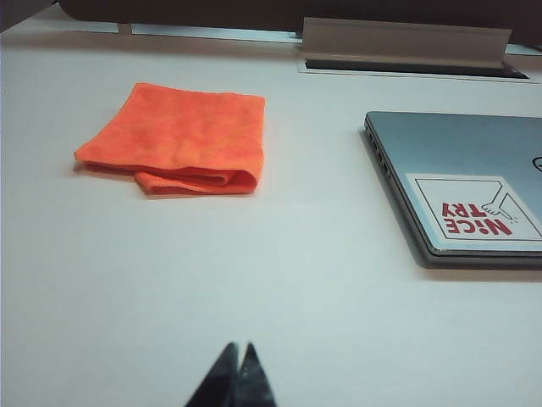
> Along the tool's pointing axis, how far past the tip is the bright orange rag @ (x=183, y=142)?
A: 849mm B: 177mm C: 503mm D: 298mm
D
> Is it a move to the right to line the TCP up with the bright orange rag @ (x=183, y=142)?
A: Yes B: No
B
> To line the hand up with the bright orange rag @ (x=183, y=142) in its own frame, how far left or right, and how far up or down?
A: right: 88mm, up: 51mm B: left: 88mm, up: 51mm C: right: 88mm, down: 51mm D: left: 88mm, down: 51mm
D
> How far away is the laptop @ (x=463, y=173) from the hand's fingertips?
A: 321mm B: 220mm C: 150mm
A
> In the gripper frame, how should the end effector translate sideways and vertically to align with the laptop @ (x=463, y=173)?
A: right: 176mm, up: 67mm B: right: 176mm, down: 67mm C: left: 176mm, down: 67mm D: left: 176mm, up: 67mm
B
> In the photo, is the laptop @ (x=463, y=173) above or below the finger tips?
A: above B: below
A
